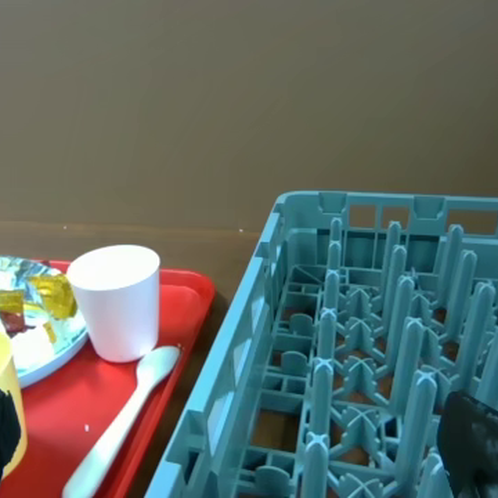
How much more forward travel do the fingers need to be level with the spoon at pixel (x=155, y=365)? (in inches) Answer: 8.8 in
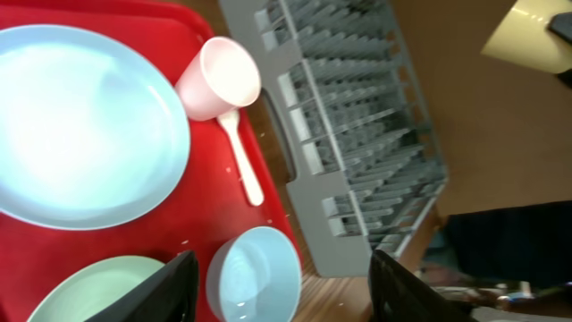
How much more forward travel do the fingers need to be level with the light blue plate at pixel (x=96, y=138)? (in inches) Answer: 7.2 in
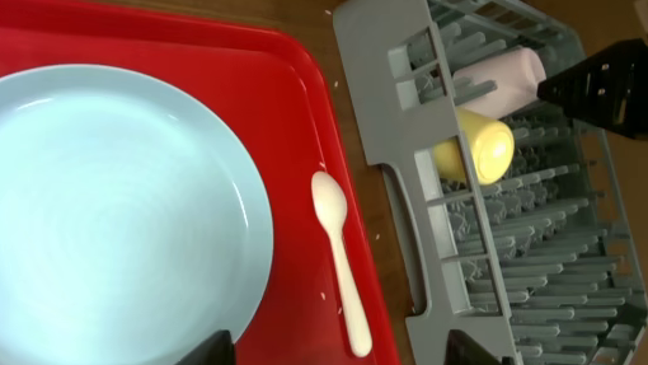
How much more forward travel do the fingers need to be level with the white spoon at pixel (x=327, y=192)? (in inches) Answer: 9.5 in
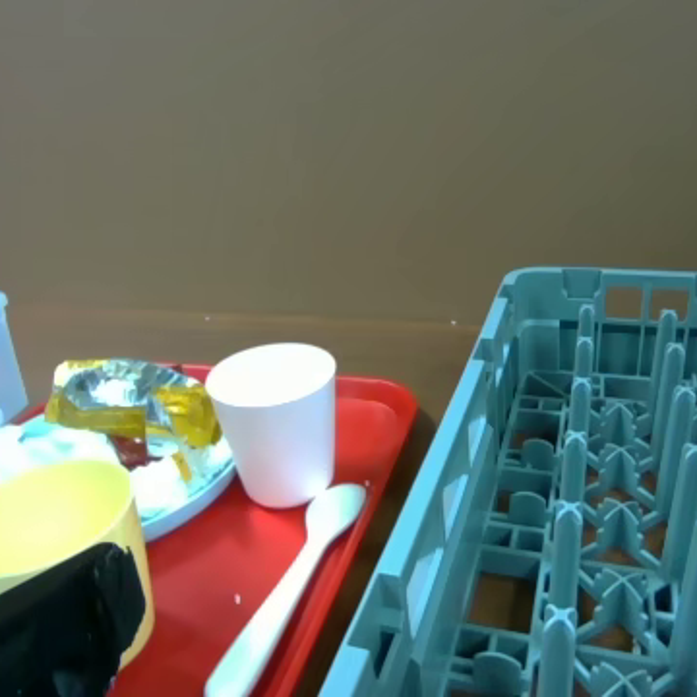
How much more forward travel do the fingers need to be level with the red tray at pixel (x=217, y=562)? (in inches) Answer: 7.6 in
